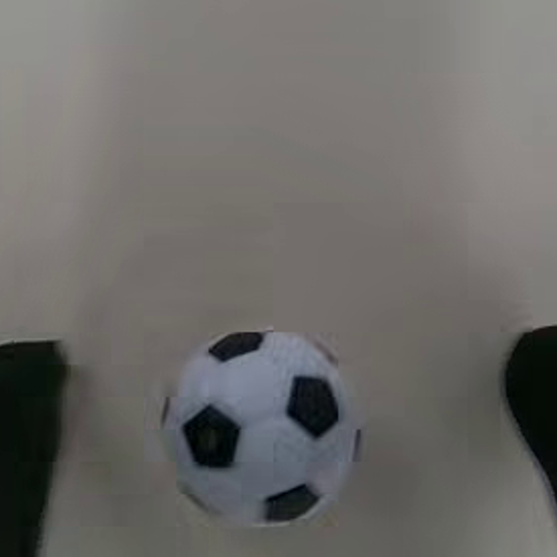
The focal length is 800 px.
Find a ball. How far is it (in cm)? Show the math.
Pixel: (260, 426)
Edge pixels: (229, 334), (291, 520)
Apparent size = √((291 - 229)² + (520 - 334)²) = 196 px
True size ≈ 2.3 cm
Distance = focal length · true size / apparent size = 800 · 2.3 / 196 = 9.4 cm
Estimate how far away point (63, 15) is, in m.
0.111
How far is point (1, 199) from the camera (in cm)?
10.6
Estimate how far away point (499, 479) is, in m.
0.097
